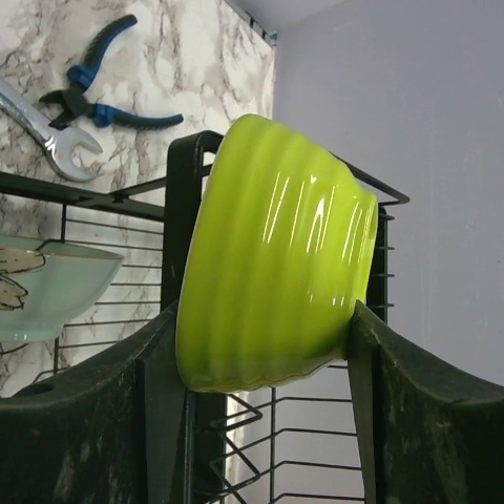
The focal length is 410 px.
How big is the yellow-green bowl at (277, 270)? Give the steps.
Actual span ≈ 8.2 cm
Edge pixels: (250, 389), (307, 139)
Span in pixels = sqrt((307 - 250)^2 + (389 - 139)^2) = 256 px
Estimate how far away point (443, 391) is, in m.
0.068
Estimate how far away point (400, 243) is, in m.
0.493
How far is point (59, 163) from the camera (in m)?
0.358
